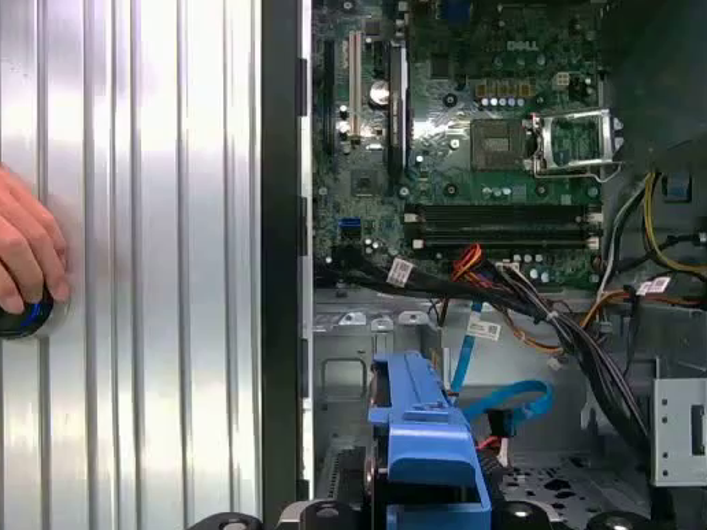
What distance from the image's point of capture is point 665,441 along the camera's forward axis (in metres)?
0.29

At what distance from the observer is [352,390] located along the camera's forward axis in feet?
1.51

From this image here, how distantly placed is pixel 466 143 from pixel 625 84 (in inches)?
5.10

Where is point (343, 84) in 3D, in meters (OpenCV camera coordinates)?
(-0.008, -0.148, 0.446)

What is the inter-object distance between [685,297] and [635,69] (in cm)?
17.9

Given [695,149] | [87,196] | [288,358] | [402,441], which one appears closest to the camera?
[402,441]

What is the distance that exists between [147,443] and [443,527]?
1.377ft

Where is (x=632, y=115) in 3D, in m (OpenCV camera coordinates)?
(0.212, -0.114, 0.402)

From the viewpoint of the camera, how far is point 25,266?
422 mm

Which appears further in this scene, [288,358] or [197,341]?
[197,341]

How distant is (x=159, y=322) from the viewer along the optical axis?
469 mm

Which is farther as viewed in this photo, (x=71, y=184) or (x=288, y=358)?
(x=71, y=184)

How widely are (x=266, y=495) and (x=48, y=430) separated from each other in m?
0.28

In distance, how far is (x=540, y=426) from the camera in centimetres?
45.5

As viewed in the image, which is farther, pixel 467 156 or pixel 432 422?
pixel 467 156

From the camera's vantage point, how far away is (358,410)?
0.46m

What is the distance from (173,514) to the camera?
46.6 cm

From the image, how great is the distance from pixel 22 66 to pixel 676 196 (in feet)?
1.88

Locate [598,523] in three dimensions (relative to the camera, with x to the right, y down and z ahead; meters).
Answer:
(0.050, 0.053, 0.107)

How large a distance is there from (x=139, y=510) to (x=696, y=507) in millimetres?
422

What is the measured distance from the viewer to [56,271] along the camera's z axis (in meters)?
0.44

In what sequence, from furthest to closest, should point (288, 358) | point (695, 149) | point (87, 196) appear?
point (87, 196), point (695, 149), point (288, 358)

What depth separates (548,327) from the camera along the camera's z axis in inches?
17.75
